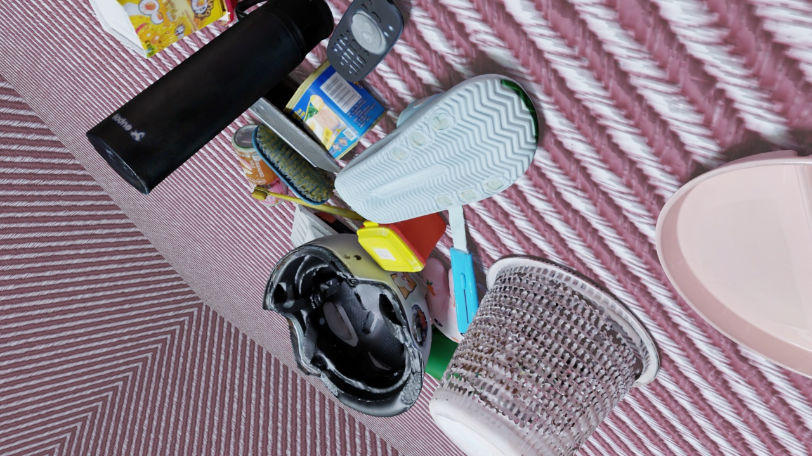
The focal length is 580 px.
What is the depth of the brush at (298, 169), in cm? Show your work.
Edge pixels: (252, 136), (332, 195)
True size across the view ≈ 14.3 cm
Size in the image = √((332 − 252)² + (195 − 136)²) = 99 px
Distance = focal length × true size / size in the image = 580 × 14.3 / 99 = 83.8 cm
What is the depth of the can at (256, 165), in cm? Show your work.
Edge pixels: (240, 127), (277, 205)
True size across the view ≈ 13.6 cm
Size in the image = √((277 − 240)² + (205 − 127)²) = 86 px
Distance = focal length × true size / size in the image = 580 × 13.6 / 86 = 91.7 cm
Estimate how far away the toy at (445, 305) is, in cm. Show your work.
Edge pixels: (434, 257), (447, 338)
True size across the view ≈ 11.8 cm
Size in the image = √((447 − 434)² + (338 − 257)²) = 82 px
Distance = focal length × true size / size in the image = 580 × 11.8 / 82 = 83.5 cm
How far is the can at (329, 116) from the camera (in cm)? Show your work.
Edge pixels: (304, 80), (364, 135)
True size across the view ≈ 8.9 cm
Size in the image = √((364 − 304)² + (135 − 80)²) = 81 px
Distance = focal length × true size / size in the image = 580 × 8.9 / 81 = 63.7 cm
